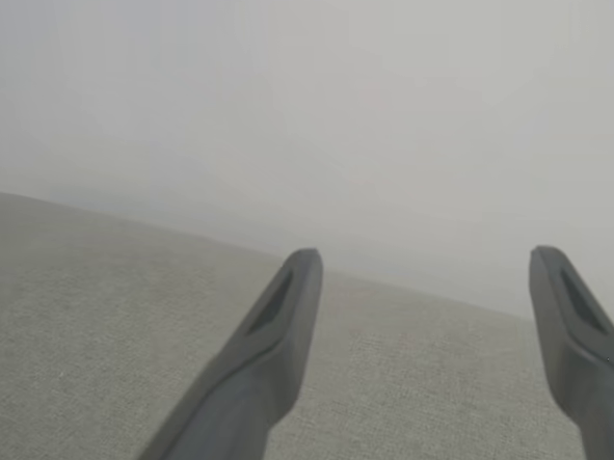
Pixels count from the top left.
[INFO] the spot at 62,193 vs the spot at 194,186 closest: The spot at 194,186
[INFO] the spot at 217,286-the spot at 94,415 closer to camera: The spot at 94,415
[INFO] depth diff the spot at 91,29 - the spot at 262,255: 14 centimetres
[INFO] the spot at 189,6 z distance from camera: 58 centimetres
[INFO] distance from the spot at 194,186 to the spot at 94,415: 40 centimetres
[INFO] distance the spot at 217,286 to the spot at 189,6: 33 centimetres
